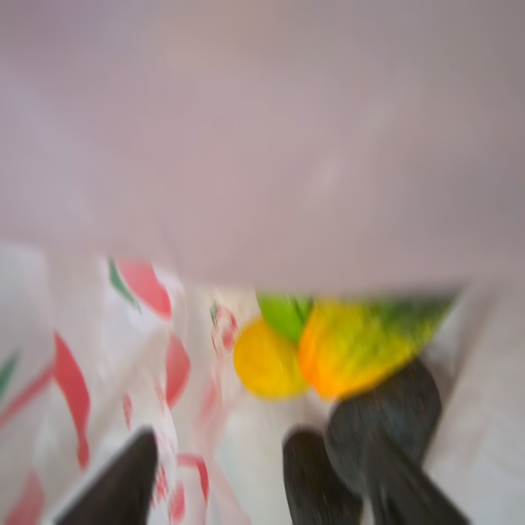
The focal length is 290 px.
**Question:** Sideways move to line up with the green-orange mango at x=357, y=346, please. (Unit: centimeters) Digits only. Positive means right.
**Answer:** +5.3

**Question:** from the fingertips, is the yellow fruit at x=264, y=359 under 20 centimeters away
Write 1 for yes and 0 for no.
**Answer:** 1

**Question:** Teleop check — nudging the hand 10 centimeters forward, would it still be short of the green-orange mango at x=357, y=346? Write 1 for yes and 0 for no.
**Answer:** 0

